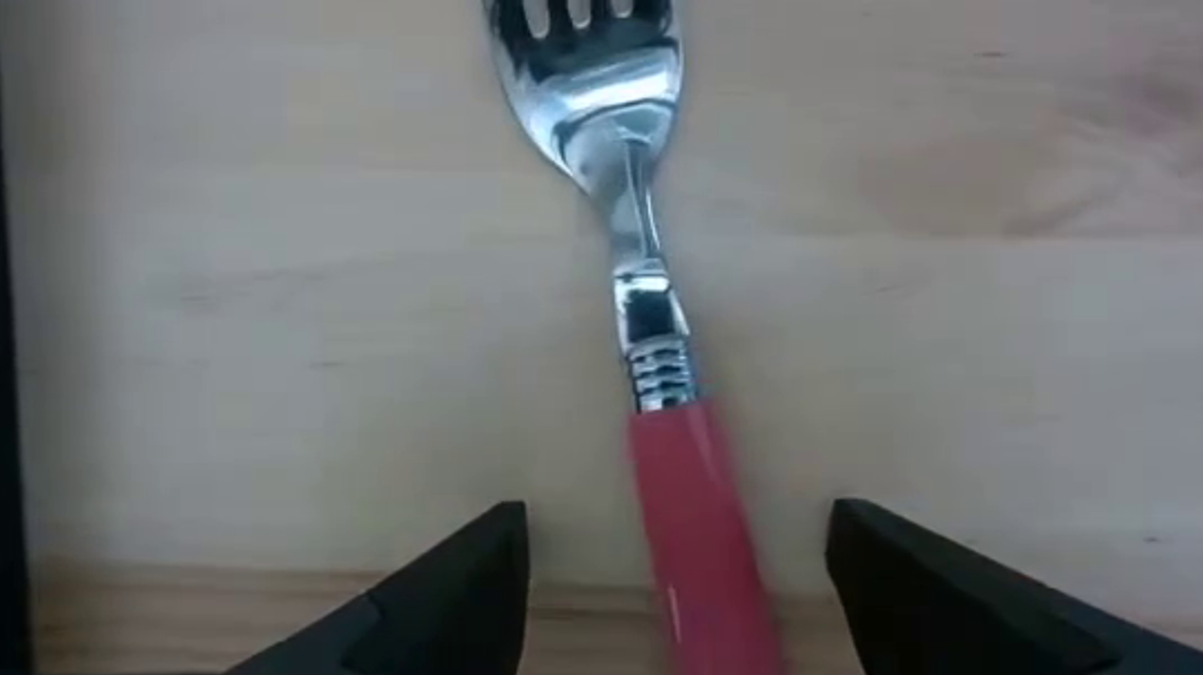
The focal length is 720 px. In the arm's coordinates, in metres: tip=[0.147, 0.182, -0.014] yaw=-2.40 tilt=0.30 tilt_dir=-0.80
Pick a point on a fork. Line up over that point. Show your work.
Fork: pixel (664, 424)
Where the gripper would land: (681, 534)
Offset right in the picture ≈ -0.003 m
Offset up in the picture ≈ 0.016 m
Picture right, in the arm's axes = (cos(yaw), sin(yaw)) = (cos(-2.40), sin(-2.40)) = (-0.737, -0.675)
Picture up, in the arm's axes = (-sin(yaw), cos(yaw)) = (0.675, -0.737)
Move = offset right × picture right + offset up × picture up = -0.003 × (-0.737, -0.675) + 0.016 × (0.675, -0.737) = (0.013, -0.010) m
New position = tip + move = (0.147, 0.182) + (0.013, -0.010) = (0.160, 0.172) m
Length of the move = √(0.013² + (-0.010)²) = 0.016 m
Lined up before the move (within 0.02 m)? 0.016 < 0.02, so yes
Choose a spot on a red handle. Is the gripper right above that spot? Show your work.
Red handle: pixel (702, 602)
Where the gripper would land: (681, 534)
Offset right in the picture ≈ 0.003 m
Offset up in the picture ≈ -0.009 m
Picture right, in the arm's axes = (cos(yaw), sin(yaw)) = (cos(-2.40), sin(-2.40)) = (-0.737, -0.675)
Picture up, in the arm's axes = (-sin(yaw), cos(yaw)) = (0.675, -0.737)
Move = offset right × picture right + offset up × picture up = 0.003 × (-0.737, -0.675) + (-0.009) × (0.675, -0.737) = (-0.008, 0.005) m
New position = tip + move = (0.147, 0.182) + (-0.008, 0.005) = (0.139, 0.187) m
Length of the move = √((-0.008)² + 0.005²) = 0.009 m
Lined up (within 0.02 m)? 0.009 < 0.02, so yes
